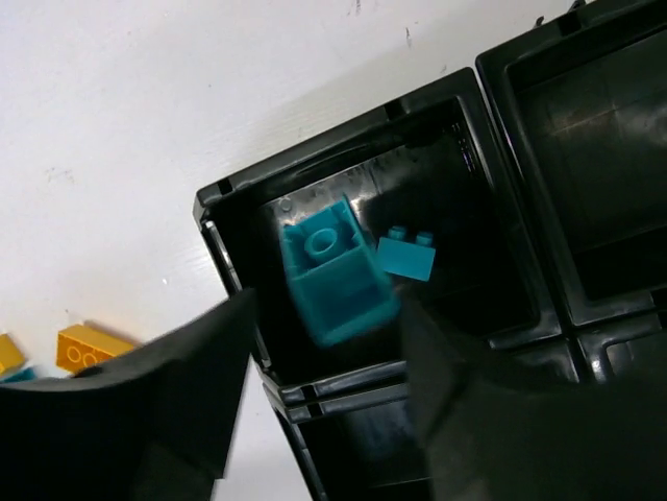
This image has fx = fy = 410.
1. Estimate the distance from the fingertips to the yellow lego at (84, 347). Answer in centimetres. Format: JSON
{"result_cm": 26.7}
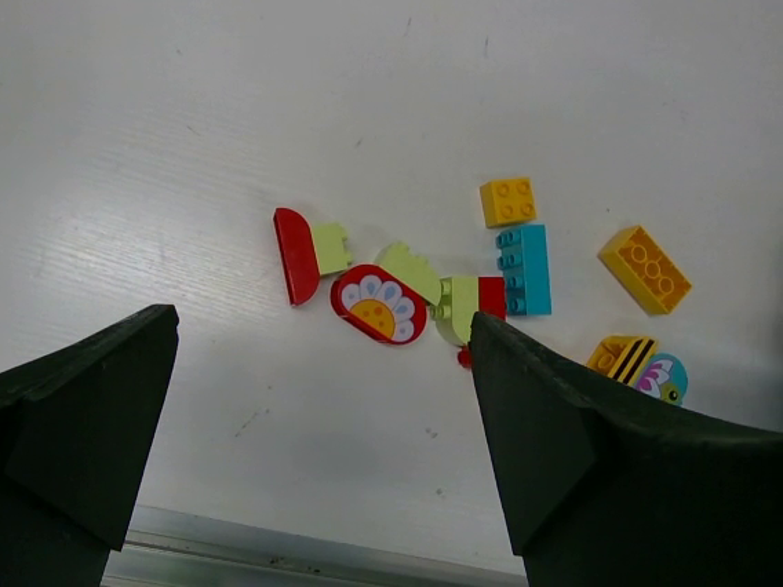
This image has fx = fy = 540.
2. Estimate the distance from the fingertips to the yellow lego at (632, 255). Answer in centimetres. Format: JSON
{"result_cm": 33.5}
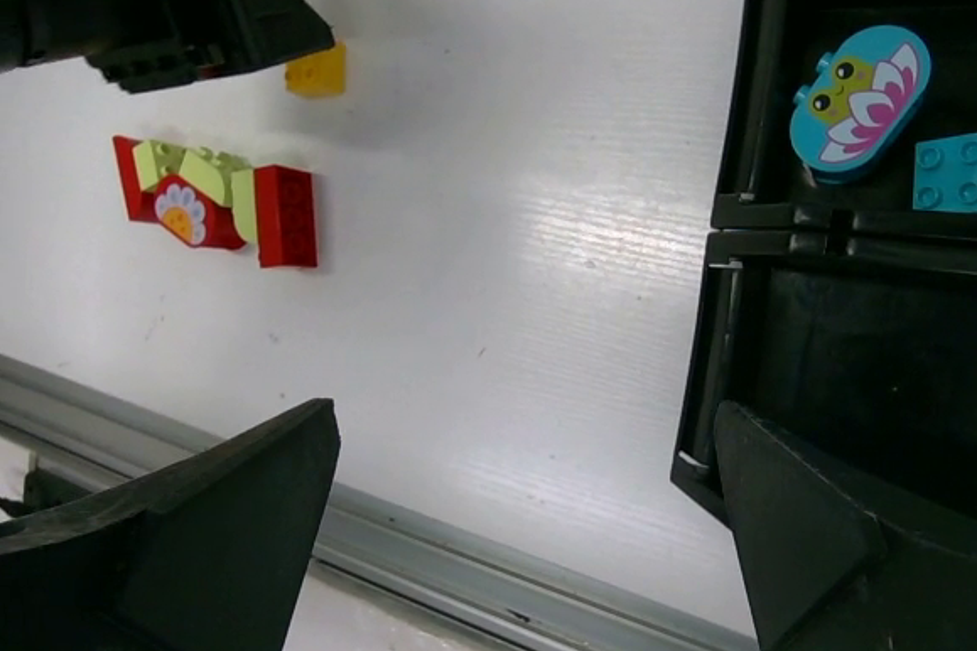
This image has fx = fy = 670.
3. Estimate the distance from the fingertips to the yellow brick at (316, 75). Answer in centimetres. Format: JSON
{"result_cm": 34.5}
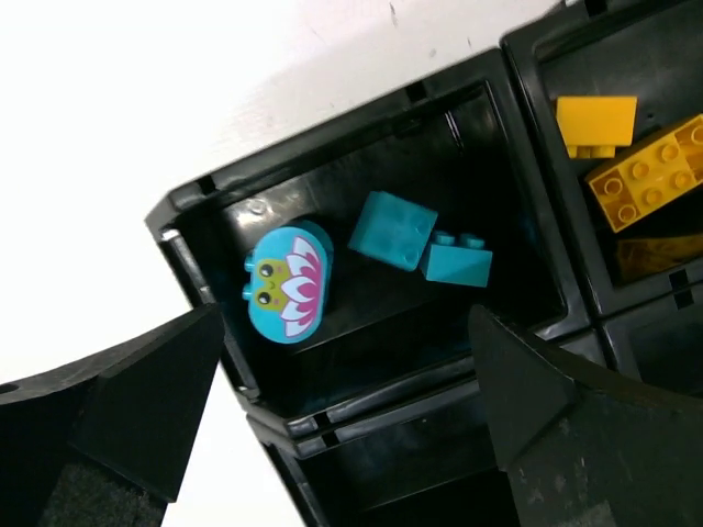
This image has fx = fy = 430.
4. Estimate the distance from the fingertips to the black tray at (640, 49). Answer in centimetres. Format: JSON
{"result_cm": 21.7}
